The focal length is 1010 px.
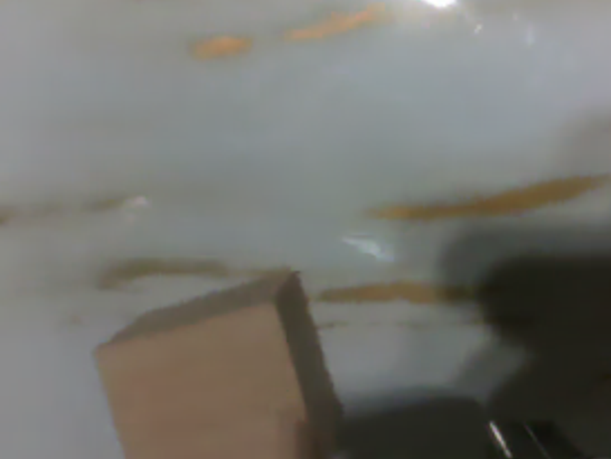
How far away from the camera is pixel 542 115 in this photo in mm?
292

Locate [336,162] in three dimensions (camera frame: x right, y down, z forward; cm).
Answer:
(0.9, -2.0, 30.1)

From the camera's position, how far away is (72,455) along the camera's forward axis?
1.055 ft

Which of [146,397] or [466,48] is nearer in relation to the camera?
[146,397]

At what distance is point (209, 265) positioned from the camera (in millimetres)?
309

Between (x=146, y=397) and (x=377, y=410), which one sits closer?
(x=146, y=397)

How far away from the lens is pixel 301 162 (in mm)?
302

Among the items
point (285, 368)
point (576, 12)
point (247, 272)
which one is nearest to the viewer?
point (285, 368)

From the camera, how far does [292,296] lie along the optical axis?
0.285 meters

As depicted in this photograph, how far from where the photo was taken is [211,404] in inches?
10.36

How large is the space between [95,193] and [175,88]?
1.60 inches

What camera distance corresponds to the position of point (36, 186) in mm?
313

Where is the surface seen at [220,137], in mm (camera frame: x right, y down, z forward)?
(-25, -28, 304)

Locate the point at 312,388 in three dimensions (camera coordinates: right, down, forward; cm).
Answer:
(0.2, 4.3, 27.5)

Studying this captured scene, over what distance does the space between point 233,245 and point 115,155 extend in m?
0.045

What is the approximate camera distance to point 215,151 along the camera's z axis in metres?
0.305

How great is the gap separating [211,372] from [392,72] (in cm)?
10.2

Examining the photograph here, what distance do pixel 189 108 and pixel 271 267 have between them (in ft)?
0.176

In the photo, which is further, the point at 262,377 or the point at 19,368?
the point at 19,368

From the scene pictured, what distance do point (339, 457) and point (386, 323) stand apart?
4.4 centimetres

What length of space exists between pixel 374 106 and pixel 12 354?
13.6 centimetres

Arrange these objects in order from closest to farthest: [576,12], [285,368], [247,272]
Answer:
[285,368], [576,12], [247,272]

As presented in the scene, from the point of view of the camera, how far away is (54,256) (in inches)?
12.38
